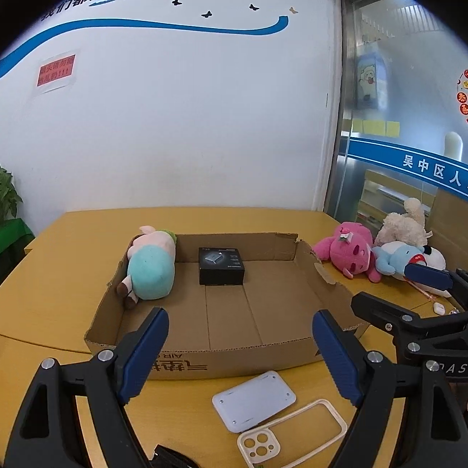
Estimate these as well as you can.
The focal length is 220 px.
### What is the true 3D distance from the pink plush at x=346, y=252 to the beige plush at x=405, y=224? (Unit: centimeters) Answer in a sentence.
As the crow flies, the pink plush at x=346, y=252 to the beige plush at x=405, y=224 is 24.4 centimeters.

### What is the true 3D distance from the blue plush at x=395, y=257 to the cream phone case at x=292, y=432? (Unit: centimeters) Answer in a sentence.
As the crow flies, the blue plush at x=395, y=257 to the cream phone case at x=292, y=432 is 52.4 centimeters.

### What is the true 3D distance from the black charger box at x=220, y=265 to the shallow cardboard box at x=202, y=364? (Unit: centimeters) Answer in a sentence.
As the crow flies, the black charger box at x=220, y=265 to the shallow cardboard box at x=202, y=364 is 25.1 centimeters.

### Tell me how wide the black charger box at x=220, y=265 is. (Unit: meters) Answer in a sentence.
The black charger box at x=220, y=265 has a width of 0.098 meters.

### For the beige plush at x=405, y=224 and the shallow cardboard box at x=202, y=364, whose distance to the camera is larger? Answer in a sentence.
Of the beige plush at x=405, y=224 and the shallow cardboard box at x=202, y=364, the one sitting further away is the beige plush.

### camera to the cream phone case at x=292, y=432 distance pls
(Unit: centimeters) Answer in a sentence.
Relative to the camera, the cream phone case at x=292, y=432 sits at a depth of 21.4 centimeters.

